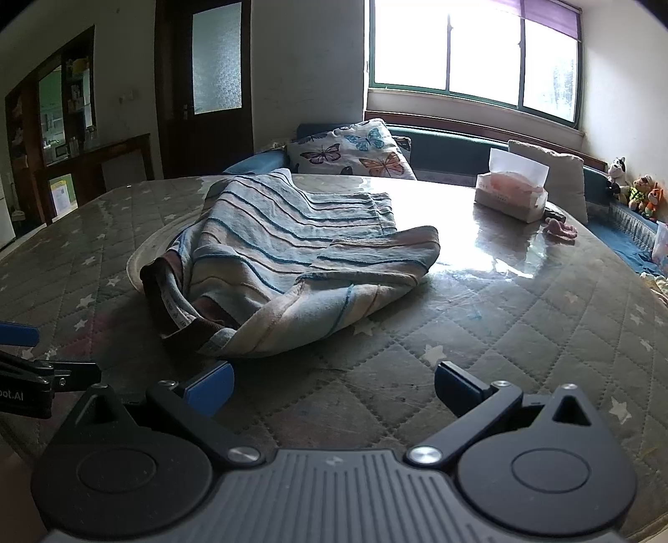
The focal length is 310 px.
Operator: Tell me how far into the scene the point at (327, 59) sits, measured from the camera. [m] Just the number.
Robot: 1.643
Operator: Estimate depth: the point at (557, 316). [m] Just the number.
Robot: 0.251
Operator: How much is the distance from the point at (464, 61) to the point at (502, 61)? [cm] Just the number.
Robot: 37.5
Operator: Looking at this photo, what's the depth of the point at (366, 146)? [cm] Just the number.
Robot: 157.4
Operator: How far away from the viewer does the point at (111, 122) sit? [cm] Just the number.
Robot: 194.1
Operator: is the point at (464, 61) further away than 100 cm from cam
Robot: yes
